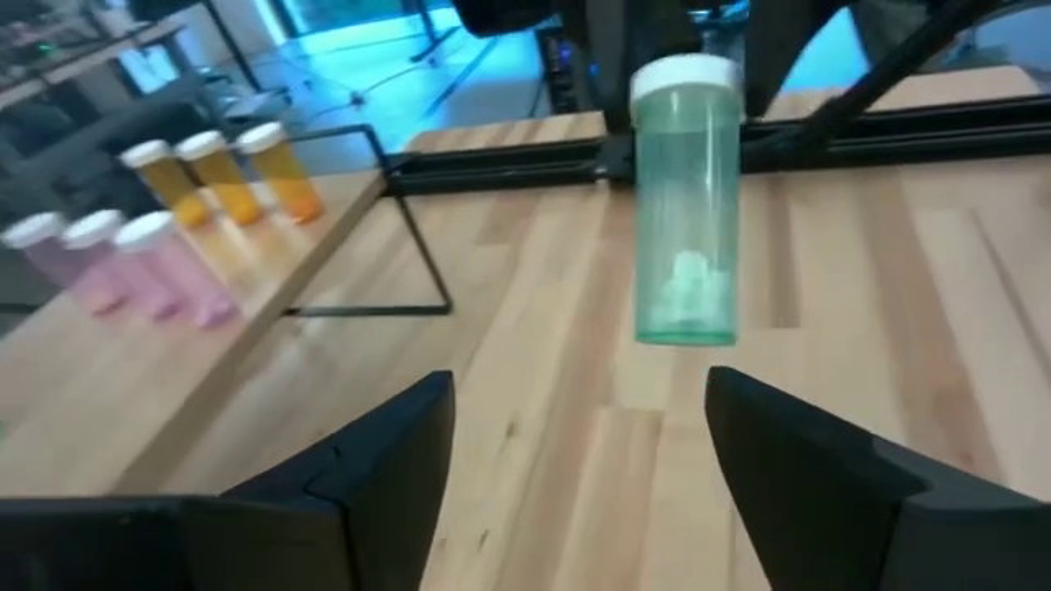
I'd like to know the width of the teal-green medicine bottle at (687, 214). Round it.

About 2 cm, judging by the image.

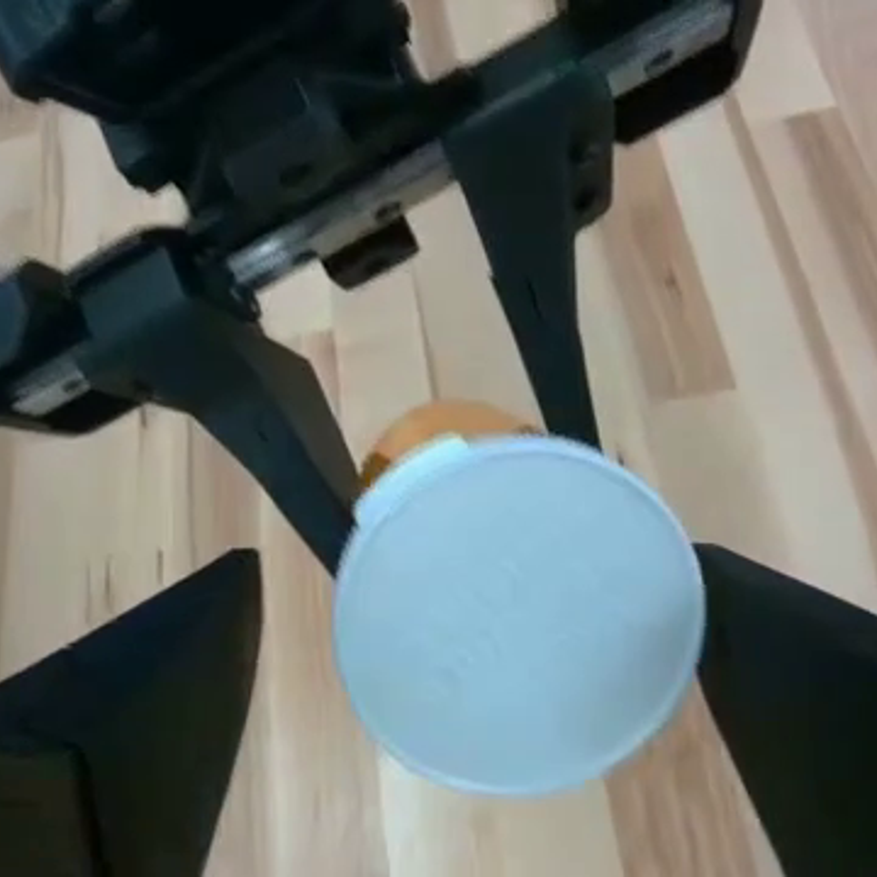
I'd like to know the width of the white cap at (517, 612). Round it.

About 4 cm, judging by the image.

